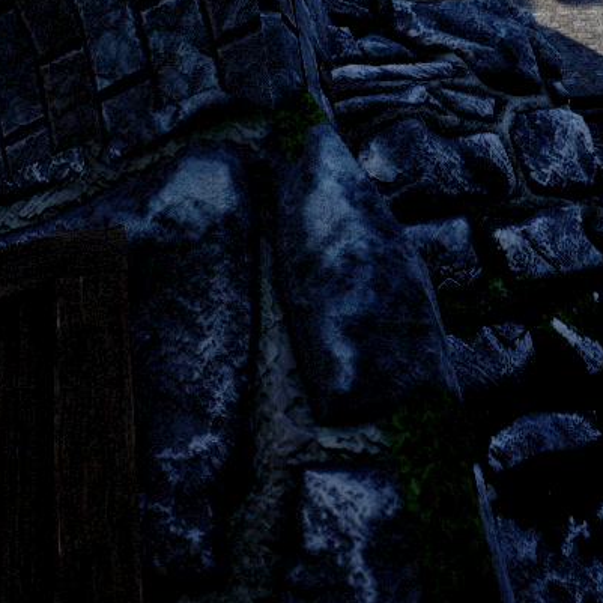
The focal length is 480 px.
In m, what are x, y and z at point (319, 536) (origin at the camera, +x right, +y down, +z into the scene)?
(0.03, 0.37, 0.84)

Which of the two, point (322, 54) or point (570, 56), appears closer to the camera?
point (322, 54)

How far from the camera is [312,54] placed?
46.4 inches

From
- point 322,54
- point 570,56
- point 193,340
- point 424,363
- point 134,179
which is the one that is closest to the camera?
point 424,363

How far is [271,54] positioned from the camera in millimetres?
970

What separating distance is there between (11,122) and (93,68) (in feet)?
1.01

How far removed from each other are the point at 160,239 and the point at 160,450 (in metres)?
0.42

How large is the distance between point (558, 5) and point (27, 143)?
2209 cm

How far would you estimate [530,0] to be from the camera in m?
17.3

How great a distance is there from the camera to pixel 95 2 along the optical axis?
1077 millimetres

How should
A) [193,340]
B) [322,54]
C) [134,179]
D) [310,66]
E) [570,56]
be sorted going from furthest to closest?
1. [570,56]
2. [322,54]
3. [310,66]
4. [134,179]
5. [193,340]

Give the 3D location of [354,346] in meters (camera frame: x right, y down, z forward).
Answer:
(0.09, 0.07, 0.86)

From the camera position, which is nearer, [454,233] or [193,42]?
[193,42]

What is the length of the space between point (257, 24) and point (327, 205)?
44 cm

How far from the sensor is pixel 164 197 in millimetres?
1030

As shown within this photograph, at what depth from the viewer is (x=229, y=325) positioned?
3.08 ft

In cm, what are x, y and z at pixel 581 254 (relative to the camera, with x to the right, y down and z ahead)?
(109, -19, 195)

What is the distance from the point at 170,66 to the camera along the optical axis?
3.42 ft

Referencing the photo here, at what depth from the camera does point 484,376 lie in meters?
1.66

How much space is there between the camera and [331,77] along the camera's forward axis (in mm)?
1731

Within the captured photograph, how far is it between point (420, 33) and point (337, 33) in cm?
40

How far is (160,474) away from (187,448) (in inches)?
3.0
